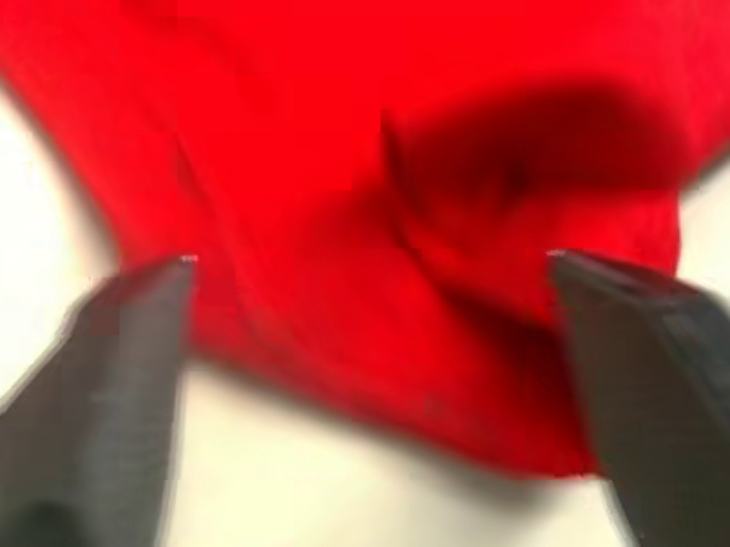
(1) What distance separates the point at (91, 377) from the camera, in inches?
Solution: 2.6
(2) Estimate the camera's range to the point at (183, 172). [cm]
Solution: 13.1
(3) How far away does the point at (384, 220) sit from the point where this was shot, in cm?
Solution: 13.9
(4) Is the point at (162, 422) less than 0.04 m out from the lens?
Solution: no
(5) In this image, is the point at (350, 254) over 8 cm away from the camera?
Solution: yes
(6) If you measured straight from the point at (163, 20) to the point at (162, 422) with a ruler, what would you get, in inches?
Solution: 3.8
